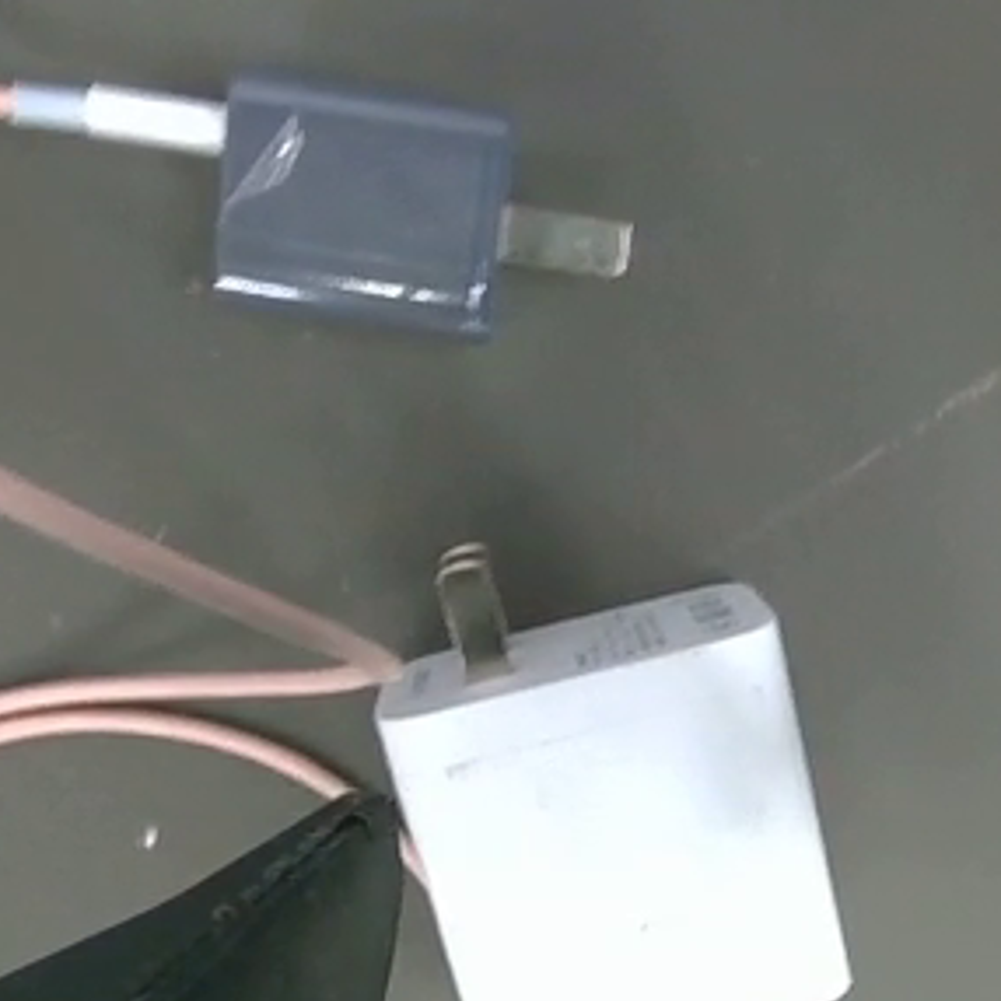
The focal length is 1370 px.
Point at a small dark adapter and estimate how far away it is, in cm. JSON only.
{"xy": [365, 201], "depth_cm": 15.9}
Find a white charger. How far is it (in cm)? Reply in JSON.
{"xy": [600, 771], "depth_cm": 17.8}
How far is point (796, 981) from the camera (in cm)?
18.9
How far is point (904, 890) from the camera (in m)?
0.222
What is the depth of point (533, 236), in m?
0.187
